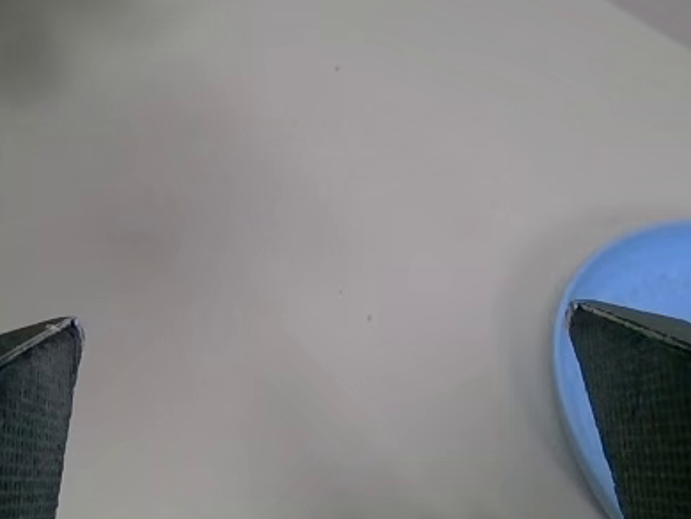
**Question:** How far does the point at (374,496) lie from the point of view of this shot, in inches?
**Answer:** ~9.2 in

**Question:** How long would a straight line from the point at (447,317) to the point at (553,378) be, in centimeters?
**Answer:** ~4.7 cm

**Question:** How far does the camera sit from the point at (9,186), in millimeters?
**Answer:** ~303 mm

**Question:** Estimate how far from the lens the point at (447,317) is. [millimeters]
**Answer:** ~297 mm

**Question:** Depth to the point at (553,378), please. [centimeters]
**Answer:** ~28.6 cm

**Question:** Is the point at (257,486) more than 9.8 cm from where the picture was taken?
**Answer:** Yes

